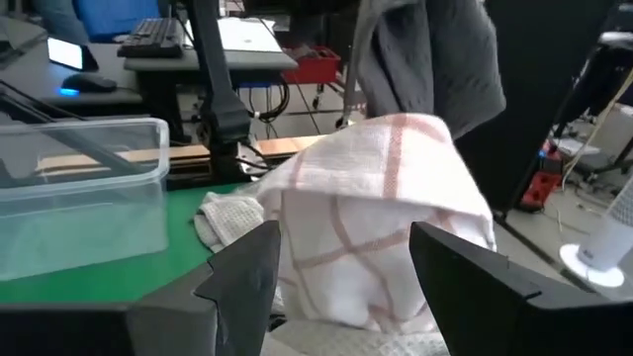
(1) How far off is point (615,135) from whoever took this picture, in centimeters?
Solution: 255.0 centimeters
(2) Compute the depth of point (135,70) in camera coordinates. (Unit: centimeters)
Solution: 79.4 centimeters
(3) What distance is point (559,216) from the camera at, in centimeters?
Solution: 208.9 centimeters
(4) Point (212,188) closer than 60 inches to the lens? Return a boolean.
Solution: true
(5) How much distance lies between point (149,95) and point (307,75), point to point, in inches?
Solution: 73.9 inches
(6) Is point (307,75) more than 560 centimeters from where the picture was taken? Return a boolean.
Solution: false
